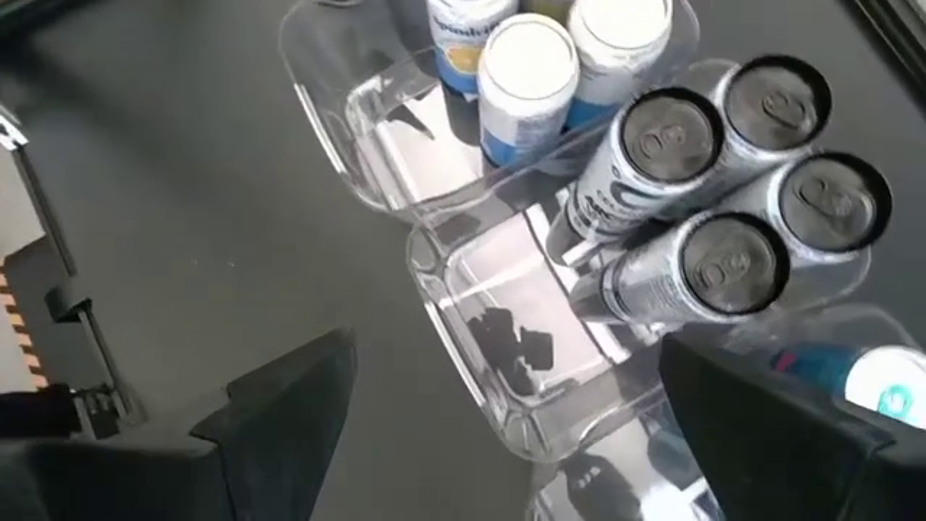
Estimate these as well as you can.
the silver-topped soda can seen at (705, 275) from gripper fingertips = 17 cm
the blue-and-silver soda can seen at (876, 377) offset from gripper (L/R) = right 20 cm
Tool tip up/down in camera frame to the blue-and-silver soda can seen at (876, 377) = down
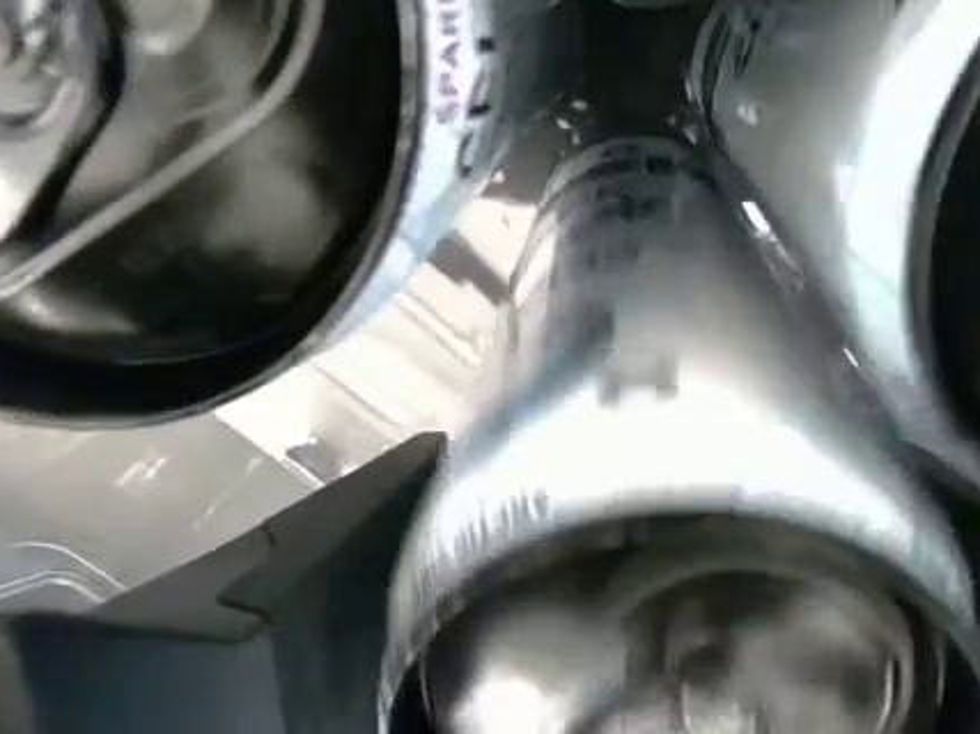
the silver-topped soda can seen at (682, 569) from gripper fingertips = 4 cm
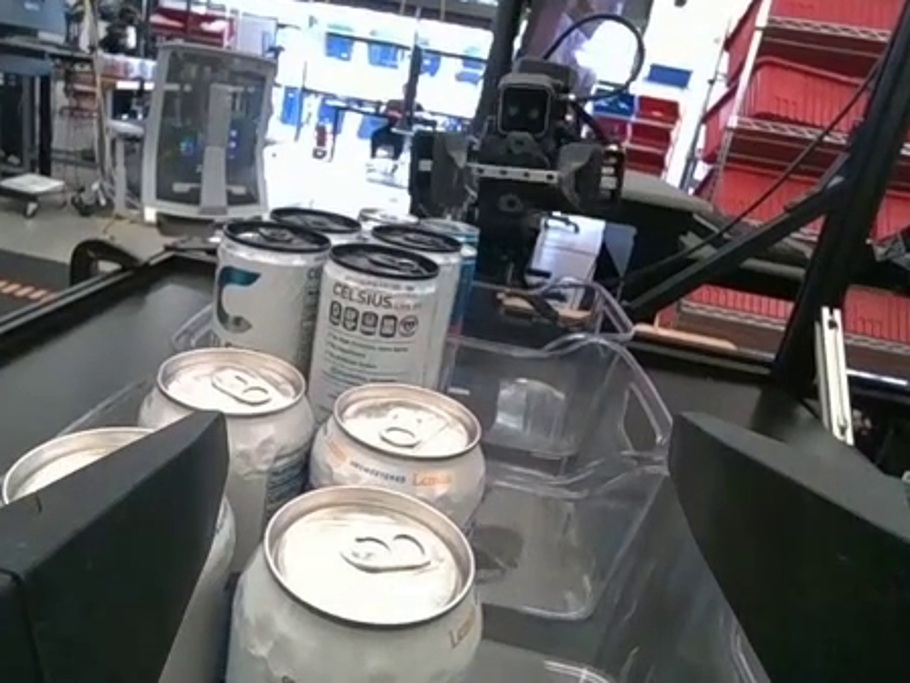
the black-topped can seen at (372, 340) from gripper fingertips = 19 cm
